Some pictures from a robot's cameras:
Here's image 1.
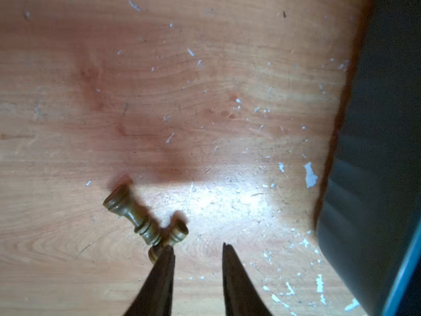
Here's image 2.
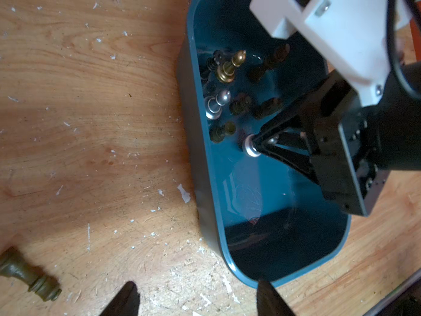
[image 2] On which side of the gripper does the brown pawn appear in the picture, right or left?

Left

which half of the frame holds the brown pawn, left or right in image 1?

Left

